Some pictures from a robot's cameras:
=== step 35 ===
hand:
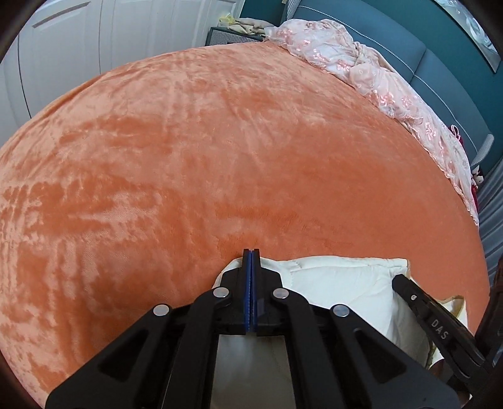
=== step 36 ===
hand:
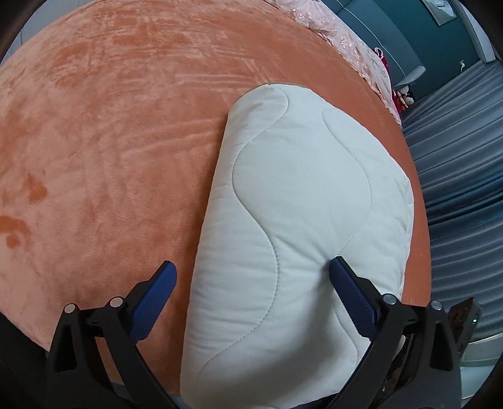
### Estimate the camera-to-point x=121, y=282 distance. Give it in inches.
4.6 inches

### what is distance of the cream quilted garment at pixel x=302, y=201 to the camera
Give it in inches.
5.0 inches

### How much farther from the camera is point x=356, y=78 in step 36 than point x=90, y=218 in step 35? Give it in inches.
27.6 inches

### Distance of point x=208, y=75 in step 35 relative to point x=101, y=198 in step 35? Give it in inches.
11.0 inches

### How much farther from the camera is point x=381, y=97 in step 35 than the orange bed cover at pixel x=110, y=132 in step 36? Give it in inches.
18.9 inches

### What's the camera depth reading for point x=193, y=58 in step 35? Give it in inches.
12.7 inches

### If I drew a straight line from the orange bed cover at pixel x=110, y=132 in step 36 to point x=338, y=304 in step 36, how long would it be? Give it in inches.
9.4 inches

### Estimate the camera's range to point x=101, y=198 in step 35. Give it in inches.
4.6 inches

